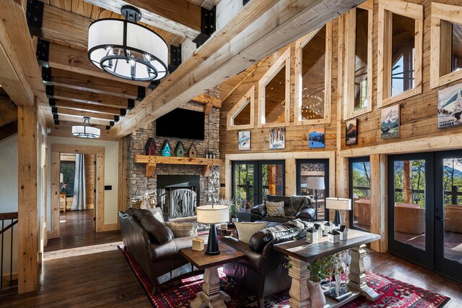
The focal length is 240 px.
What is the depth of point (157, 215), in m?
4.799
